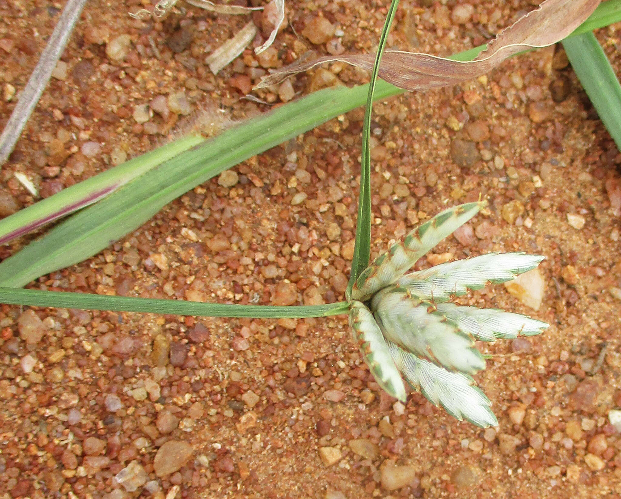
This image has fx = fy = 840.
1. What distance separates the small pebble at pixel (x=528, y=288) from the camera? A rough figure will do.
~12 cm
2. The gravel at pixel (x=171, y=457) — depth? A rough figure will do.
~11 cm
